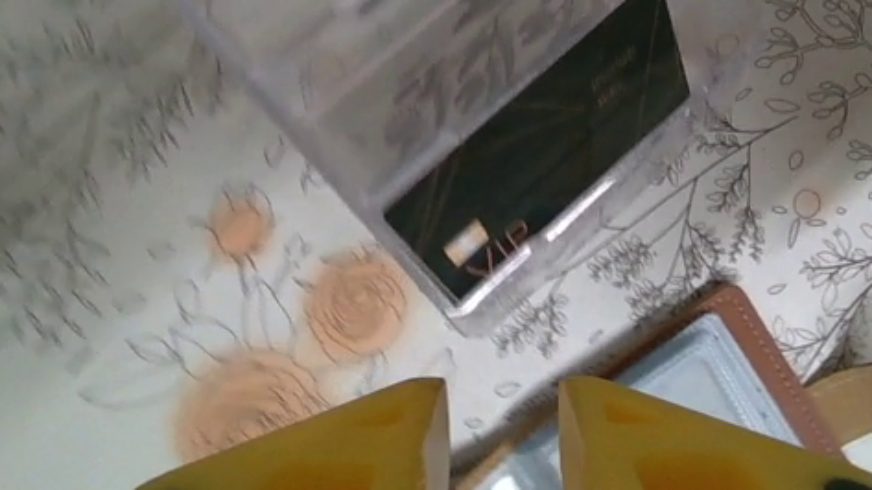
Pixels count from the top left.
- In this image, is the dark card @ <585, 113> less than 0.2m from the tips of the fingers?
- yes
